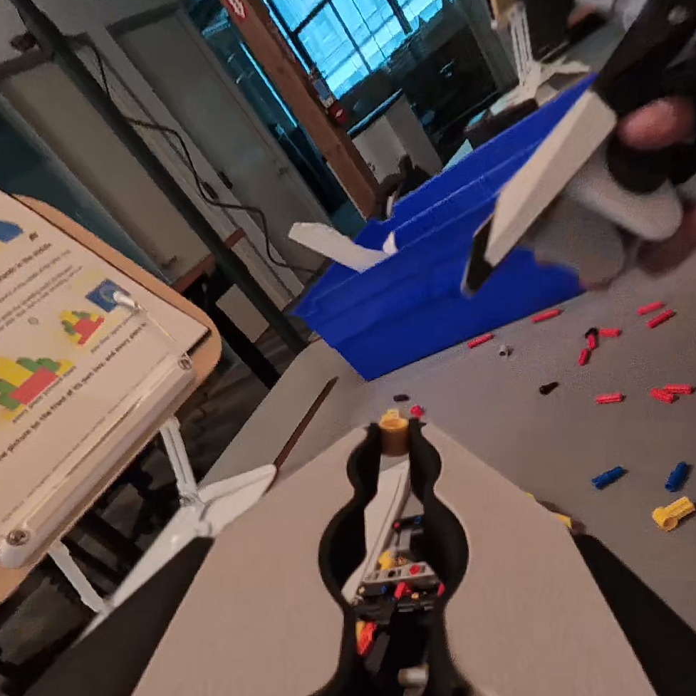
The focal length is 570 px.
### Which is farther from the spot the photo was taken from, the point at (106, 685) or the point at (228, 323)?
the point at (228, 323)

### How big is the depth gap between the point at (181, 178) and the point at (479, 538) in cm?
527.5 centimetres

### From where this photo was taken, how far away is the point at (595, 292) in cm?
45.0 centimetres

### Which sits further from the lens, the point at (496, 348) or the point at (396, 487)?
the point at (496, 348)

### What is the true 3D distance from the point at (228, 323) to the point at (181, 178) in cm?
317.7 centimetres

